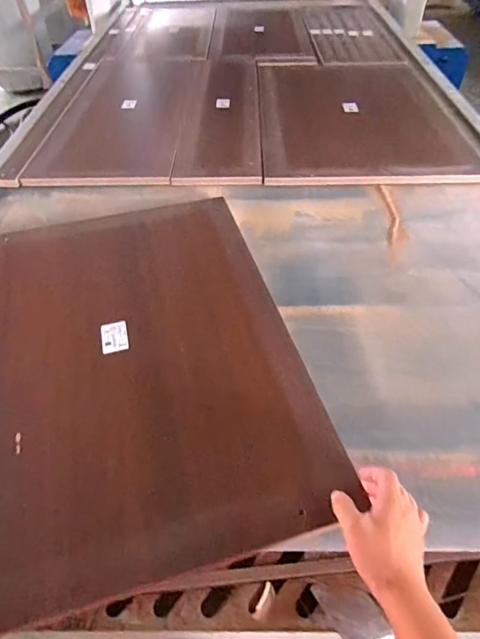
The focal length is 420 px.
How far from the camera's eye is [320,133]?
1.18 meters

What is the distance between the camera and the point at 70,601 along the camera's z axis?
455mm

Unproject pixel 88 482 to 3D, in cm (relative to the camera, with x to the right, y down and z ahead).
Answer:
(-19.5, 21.1, 53.9)

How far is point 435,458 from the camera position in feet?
1.84

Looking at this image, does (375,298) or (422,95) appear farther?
(422,95)

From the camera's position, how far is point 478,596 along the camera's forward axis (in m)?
0.58

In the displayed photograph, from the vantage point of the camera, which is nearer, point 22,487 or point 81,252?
point 22,487

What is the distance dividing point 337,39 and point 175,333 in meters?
1.76

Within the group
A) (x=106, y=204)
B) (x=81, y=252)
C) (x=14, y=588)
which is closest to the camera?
(x=14, y=588)

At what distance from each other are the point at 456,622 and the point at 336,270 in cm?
56.8

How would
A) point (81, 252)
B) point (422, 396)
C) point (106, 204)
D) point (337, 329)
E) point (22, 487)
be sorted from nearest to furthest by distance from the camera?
point (22, 487) < point (422, 396) < point (337, 329) < point (81, 252) < point (106, 204)

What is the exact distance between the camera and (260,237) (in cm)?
90.1

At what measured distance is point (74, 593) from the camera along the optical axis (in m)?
0.46

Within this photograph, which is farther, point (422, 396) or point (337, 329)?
point (337, 329)

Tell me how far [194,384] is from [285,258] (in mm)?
350

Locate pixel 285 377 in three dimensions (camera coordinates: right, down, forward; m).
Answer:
(0.069, 0.088, 0.636)

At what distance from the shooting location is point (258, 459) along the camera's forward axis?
1.788 feet

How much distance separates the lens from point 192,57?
1.71m

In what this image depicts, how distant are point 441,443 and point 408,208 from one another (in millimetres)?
583

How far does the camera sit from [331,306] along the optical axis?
0.75 meters

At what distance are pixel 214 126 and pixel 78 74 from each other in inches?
27.94

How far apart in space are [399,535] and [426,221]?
0.72m

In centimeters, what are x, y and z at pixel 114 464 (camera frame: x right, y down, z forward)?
(-16.7, 19.3, 55.5)
